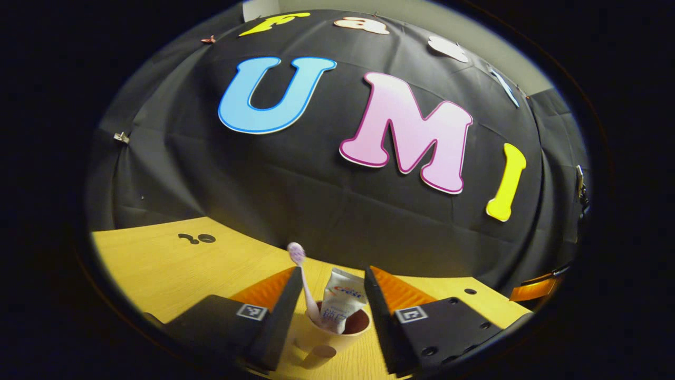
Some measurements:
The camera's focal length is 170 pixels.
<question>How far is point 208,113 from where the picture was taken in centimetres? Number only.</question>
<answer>35.7</answer>
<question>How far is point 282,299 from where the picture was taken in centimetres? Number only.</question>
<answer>7.9</answer>
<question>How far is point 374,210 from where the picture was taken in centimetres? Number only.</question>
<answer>41.4</answer>
